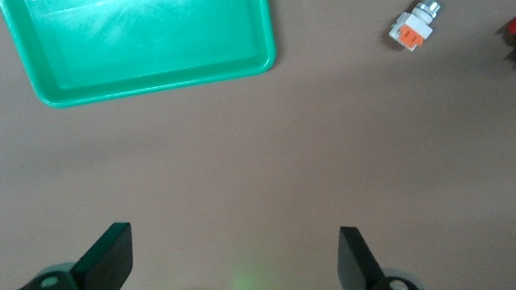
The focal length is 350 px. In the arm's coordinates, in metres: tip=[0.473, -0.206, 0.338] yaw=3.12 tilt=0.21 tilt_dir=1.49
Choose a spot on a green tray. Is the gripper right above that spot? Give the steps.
Green tray: at (264, 28)
Where the gripper would land: (253, 84)
Gap right in the image ≈ 0.016 m
Gap up in the image ≈ 0.078 m
Image right, in the arm's axes = (cos(yaw), sin(yaw)) = (cos(3.12), sin(3.12)) = (-1.000, 0.022)
Image up, in the arm's axes = (-sin(yaw), cos(yaw)) = (-0.022, -1.000)
Move = gap right × image right + gap up × image up = 0.016 × (-1.000, 0.022) + 0.078 × (-0.022, -1.000) = (-0.018, -0.078) m
New position = tip + move = (0.473, -0.206) + (-0.018, -0.078) = (0.455, -0.284) m
Length of the move = √((-0.018)² + (-0.078)²) = 0.080 m
Lined up (within 0.02 m)? 0.080 ≥ 0.02, so no
